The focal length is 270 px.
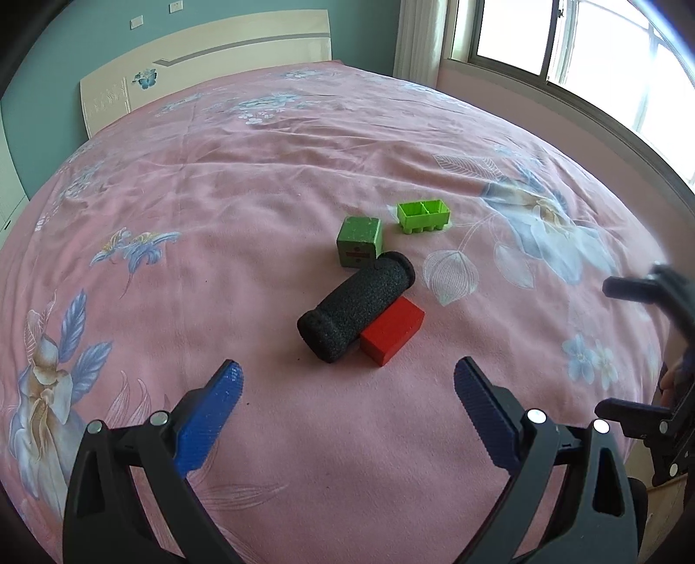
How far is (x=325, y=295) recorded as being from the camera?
0.626ft

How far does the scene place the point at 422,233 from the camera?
0.23m

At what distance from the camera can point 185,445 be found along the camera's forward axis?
5.8 cm

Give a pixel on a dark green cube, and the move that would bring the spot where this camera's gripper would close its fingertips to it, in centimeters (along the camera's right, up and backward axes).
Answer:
(359, 241), offset (0.7, 6.8, -5.9)

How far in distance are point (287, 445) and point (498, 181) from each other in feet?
1.24

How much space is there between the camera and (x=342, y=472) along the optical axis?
0.368 feet

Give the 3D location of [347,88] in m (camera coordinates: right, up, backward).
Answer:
(-0.009, 0.641, -0.676)

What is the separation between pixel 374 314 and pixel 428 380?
0.172 ft

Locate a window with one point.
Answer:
(586, 47)

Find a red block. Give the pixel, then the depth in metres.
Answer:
[392, 330], 0.154 metres

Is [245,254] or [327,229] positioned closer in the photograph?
[245,254]

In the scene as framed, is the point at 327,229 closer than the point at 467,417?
No

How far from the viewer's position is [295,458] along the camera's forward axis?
0.381 ft

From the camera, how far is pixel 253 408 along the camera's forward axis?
0.436 ft

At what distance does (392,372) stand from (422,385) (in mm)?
20

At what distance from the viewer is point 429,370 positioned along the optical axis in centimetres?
15.3

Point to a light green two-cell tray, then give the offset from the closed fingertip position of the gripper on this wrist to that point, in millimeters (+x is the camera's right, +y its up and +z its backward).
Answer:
(424, 215), offset (63, 97, -84)

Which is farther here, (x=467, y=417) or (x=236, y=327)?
(x=236, y=327)

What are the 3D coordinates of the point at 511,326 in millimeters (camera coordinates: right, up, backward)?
(117, -28, -167)

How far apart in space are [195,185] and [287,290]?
0.22 meters

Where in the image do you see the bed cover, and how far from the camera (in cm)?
(217, 217), 23.7 cm

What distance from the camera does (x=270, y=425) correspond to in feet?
0.42

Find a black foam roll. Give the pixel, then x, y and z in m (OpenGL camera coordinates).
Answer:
(355, 309), at (0.003, -0.012, -0.153)
